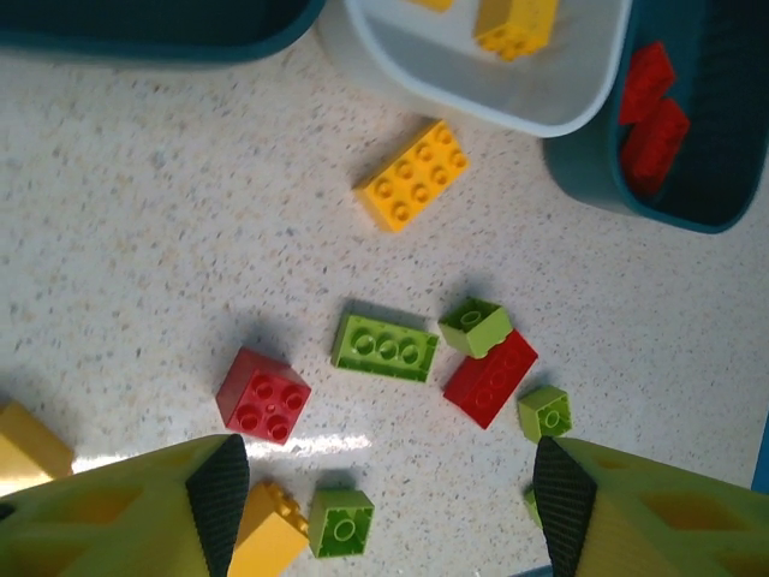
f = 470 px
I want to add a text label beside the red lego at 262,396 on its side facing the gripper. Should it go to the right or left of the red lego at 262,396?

right

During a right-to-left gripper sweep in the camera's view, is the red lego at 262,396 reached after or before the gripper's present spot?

after

